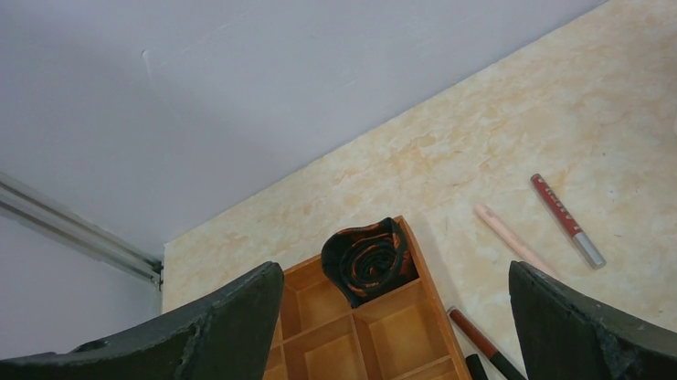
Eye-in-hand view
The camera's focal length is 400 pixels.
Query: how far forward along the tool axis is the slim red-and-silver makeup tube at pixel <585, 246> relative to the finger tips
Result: ~16.1 cm.
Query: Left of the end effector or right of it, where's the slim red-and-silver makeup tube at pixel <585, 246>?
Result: Right.
